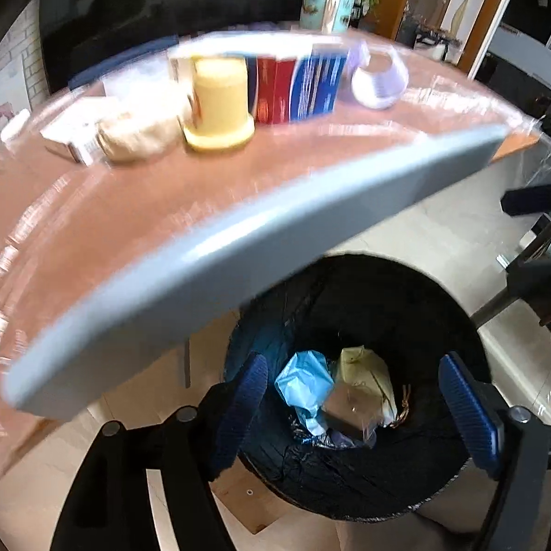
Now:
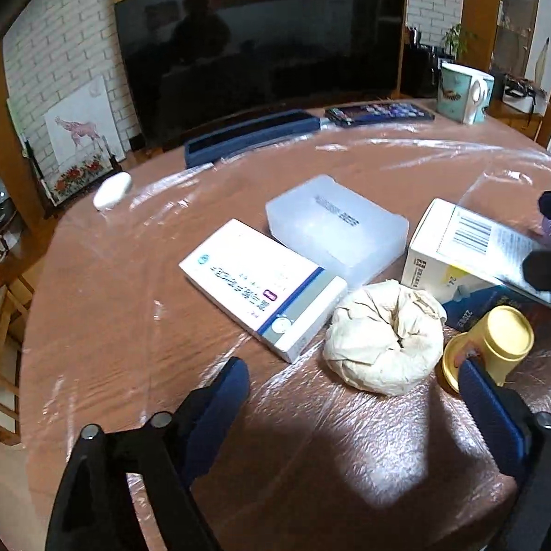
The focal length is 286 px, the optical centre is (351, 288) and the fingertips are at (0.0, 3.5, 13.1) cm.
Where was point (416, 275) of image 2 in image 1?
[176, 76]
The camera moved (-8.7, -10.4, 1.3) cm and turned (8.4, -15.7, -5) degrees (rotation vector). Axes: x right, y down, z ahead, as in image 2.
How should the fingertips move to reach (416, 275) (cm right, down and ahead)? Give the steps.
In image 1: (176, 76)
Lens distortion: too large to triangulate
Estimated depth ≈ 13.3 cm
Right of the camera = (x − centre x) × depth / focal length = (416 − 351) × 13.3 / 286 = 3.0 cm
Down from the camera = (y − centre y) × depth / focal length = (275 − 288) × 13.3 / 286 = -0.6 cm
From the fingertips = (right, down, depth) − fingertips = (3.0, -0.6, 13.3) − (0.0, 3.5, 13.1) = (3.0, -4.1, 0.2) cm
Is that point where the fingertips would close? no
